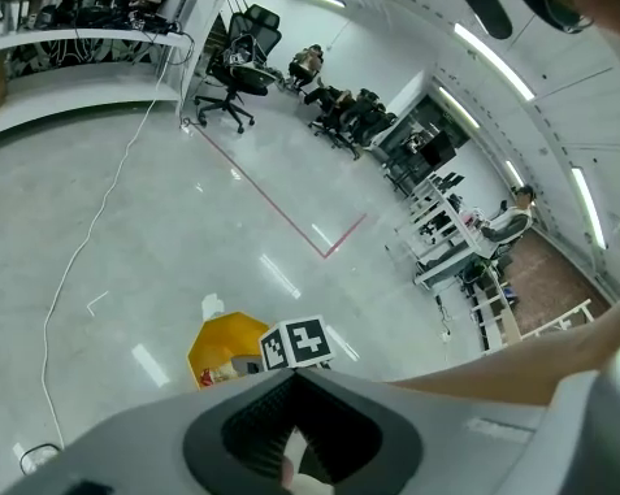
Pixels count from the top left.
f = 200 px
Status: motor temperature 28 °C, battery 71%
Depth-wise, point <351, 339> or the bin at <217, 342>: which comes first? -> The bin at <217, 342>
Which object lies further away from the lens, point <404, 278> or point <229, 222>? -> Point <404, 278>
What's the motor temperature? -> The motor temperature is 28 °C.
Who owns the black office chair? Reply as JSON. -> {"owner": null, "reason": "can't tell from the photo"}
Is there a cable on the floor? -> Yes, a long white one
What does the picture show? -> A wide-angle view of a workshop or office with a shiny grey floor, office chairs, people sitting in the background, and a gripper in the foreground.
